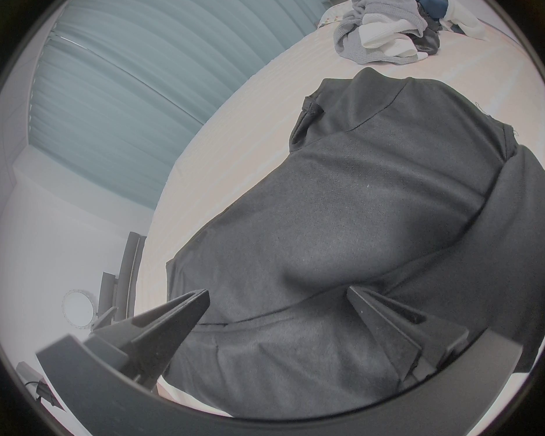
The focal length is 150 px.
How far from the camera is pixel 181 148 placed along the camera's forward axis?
4.574 ft

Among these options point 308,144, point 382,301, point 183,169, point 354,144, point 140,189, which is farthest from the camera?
point 140,189

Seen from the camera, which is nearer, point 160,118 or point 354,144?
point 354,144

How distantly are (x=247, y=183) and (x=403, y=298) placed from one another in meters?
0.228

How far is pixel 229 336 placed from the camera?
0.144m

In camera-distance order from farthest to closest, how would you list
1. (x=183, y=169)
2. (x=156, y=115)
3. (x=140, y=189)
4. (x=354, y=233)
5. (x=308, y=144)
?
(x=140, y=189) → (x=156, y=115) → (x=183, y=169) → (x=308, y=144) → (x=354, y=233)

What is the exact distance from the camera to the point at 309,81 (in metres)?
0.249

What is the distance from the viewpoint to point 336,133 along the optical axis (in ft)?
0.481

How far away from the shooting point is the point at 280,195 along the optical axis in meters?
0.168

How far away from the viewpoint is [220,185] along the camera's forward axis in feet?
0.982

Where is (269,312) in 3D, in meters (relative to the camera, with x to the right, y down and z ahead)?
(-0.003, 0.088, 0.127)

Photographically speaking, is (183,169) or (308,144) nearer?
(308,144)

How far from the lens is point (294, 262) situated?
0.132 meters

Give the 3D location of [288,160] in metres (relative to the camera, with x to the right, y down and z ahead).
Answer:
(0.019, -0.071, 0.177)

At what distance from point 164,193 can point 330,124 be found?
1.085 m

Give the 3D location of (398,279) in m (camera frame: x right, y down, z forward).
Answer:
(0.084, 0.041, 0.078)

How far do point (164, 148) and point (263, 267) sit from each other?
1843mm

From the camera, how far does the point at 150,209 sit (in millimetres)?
1987

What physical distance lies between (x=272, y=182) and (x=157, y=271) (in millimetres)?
498

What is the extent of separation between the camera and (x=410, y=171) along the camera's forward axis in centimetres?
9.0

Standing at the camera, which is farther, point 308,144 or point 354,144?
point 308,144

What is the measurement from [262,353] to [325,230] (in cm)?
13.0

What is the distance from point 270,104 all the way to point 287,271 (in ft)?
1.231
